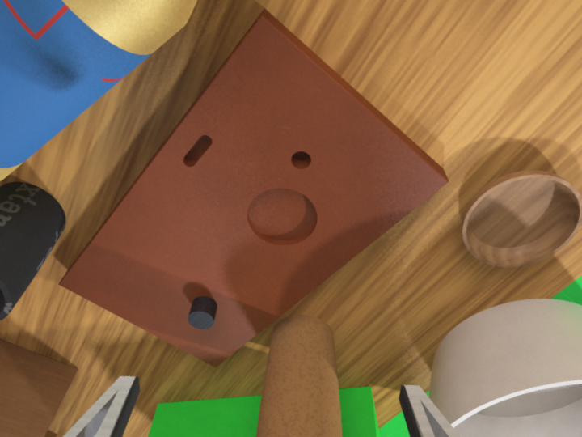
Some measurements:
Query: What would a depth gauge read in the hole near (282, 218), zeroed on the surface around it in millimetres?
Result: 3
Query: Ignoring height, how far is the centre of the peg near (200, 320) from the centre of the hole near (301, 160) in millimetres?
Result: 102
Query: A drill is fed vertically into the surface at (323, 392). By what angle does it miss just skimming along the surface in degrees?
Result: 2
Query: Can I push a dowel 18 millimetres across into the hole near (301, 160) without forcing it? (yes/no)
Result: No
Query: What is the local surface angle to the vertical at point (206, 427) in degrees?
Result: 0
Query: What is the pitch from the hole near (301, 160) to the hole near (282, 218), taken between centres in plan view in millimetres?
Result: 31
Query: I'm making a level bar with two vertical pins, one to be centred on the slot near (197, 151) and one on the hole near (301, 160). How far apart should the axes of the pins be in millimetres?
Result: 44
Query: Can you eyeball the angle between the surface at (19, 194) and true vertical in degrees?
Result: 4
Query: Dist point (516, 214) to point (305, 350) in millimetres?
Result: 124
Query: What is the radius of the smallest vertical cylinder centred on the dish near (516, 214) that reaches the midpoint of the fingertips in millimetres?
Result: 106
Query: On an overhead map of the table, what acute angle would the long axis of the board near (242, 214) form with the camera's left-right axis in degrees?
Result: 50
